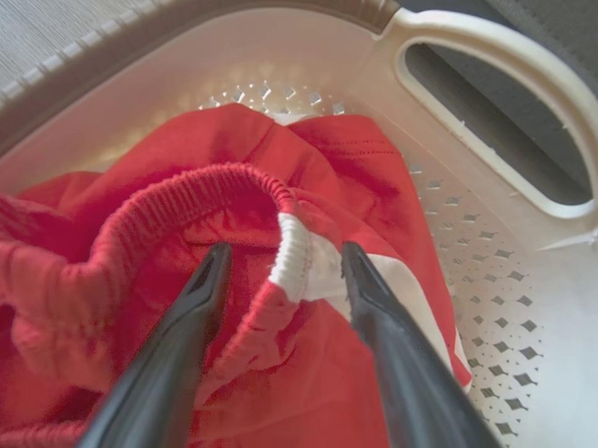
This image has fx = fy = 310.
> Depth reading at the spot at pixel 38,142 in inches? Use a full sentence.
The image puts the spot at pixel 38,142 at a depth of 4.1 inches.
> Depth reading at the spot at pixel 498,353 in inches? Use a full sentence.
The image puts the spot at pixel 498,353 at a depth of 6.2 inches.
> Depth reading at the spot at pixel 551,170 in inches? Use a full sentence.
The image puts the spot at pixel 551,170 at a depth of 10.0 inches.
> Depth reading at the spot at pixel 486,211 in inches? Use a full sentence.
The image puts the spot at pixel 486,211 at a depth of 5.8 inches.
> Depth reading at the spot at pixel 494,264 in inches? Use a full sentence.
The image puts the spot at pixel 494,264 at a depth of 6.4 inches.
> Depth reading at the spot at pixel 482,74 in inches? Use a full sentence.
The image puts the spot at pixel 482,74 at a depth of 8.9 inches.
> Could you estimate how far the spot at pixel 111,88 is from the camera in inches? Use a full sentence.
The spot at pixel 111,88 has a depth from the camera of 4.3 inches.
